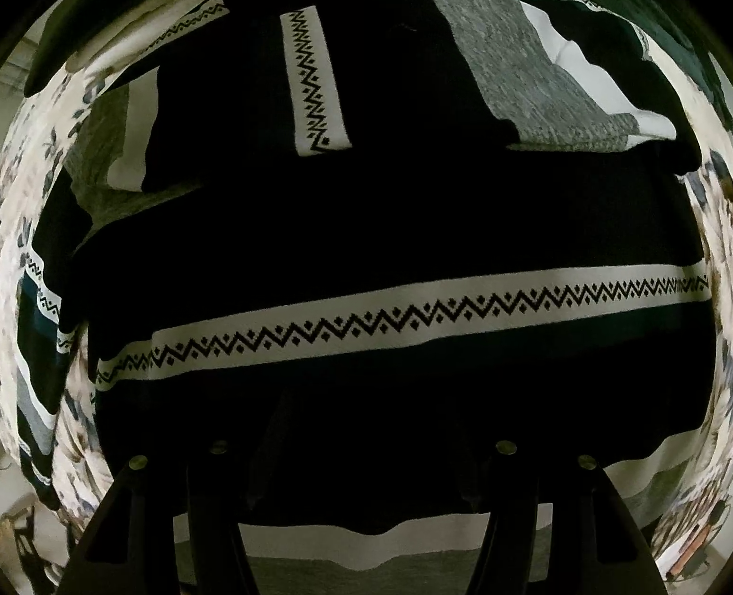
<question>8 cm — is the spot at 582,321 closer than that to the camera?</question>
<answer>No.</answer>
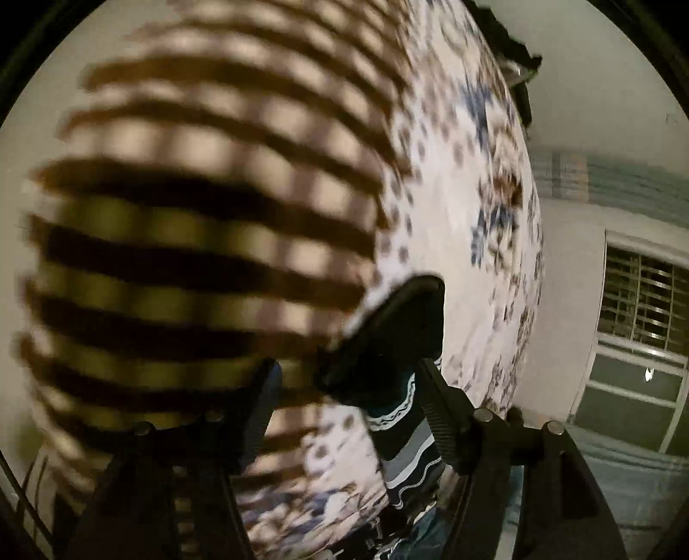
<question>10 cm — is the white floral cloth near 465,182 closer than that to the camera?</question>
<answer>No.</answer>
